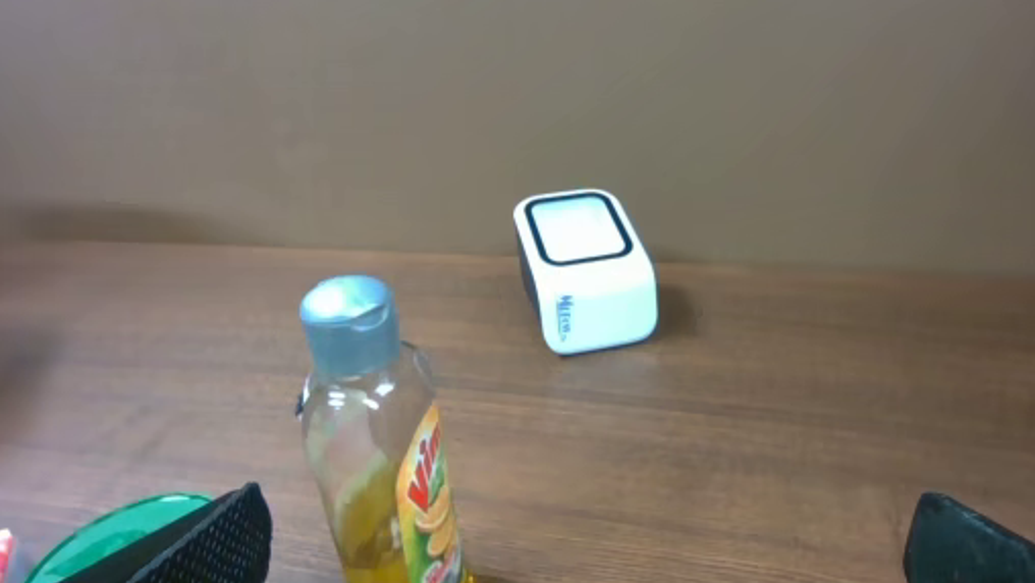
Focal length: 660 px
(1) To make 'the white barcode scanner is ___ the camera than the bottle near 371,416' false, which would you put in the blank, closer to or farther from?
A) farther from B) closer to
Solution: B) closer to
(2) Using a heat-style depth colormap where near is light and far is dark, would the bottle near 371,416 or the white barcode scanner be the lighter patch? Select the bottle near 371,416 or the white barcode scanner.
A) the bottle B) the white barcode scanner
Solution: A) the bottle
(3) In a top-to-bottom list of what's in the photo, would the white barcode scanner be placed ahead of the bottle near 371,416?
A) no B) yes
Solution: B) yes
(4) After a horizontal flip of the picture, which one should I tell a viewer is the leftmost, the white barcode scanner or the bottle near 371,416?
A) the bottle B) the white barcode scanner
Solution: B) the white barcode scanner
(5) Which side of the white barcode scanner, right or left in the image, would need padding to protect it from a sideways knock against the bottle near 371,416?
A) right B) left
Solution: B) left
